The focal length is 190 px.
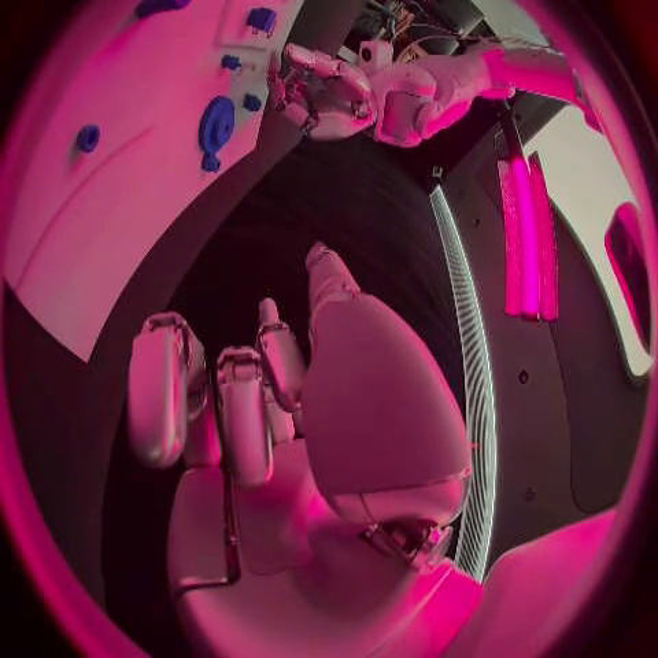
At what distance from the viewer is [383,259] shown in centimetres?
101.6

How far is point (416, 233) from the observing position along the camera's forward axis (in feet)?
4.41

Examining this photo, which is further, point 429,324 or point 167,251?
point 429,324

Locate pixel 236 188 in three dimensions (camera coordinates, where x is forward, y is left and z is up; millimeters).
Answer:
(330, 187, 243)

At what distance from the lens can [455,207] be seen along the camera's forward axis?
1.57 m

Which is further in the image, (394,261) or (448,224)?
(448,224)

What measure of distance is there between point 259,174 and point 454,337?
4.554ft

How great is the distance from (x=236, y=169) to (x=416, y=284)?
1.11 m

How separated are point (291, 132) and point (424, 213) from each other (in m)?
1.70

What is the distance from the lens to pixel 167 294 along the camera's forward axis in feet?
0.78

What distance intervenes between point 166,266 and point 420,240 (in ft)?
5.28

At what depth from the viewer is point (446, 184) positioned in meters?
1.79

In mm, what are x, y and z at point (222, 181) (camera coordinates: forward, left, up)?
(259, 178, 209)

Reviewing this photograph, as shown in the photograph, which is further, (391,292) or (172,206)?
(391,292)

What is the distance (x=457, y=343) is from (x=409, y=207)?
3.467 ft

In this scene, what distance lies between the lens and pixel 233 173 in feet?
0.93

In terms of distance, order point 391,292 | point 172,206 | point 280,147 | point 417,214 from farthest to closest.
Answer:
point 417,214
point 391,292
point 280,147
point 172,206

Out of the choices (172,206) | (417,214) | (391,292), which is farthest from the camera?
(417,214)

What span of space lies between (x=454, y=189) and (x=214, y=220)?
8.272 feet

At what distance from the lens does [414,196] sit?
1.66 meters

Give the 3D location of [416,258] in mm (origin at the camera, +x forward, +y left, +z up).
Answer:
(1200, -668, 407)

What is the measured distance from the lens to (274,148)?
410mm

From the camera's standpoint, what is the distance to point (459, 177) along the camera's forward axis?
5.296 feet
